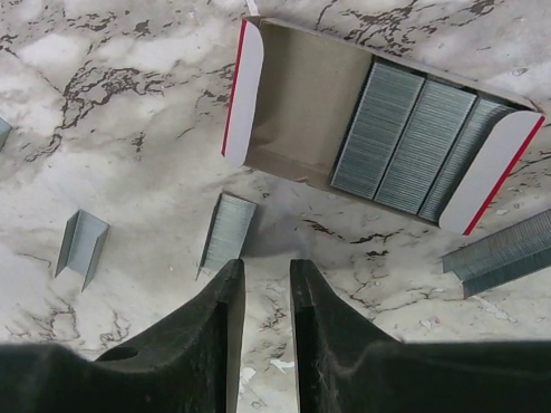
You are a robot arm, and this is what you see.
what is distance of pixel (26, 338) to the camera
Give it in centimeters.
Roughly 22.9 cm from the viewpoint.

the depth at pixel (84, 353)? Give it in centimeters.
Looks like 22.4 cm.

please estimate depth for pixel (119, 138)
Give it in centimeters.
14.3 cm or so.

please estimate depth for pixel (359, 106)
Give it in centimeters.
It's 10.9 cm away.

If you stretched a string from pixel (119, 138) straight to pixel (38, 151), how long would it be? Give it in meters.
I'd say 0.035 m.

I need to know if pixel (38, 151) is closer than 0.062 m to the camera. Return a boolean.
false

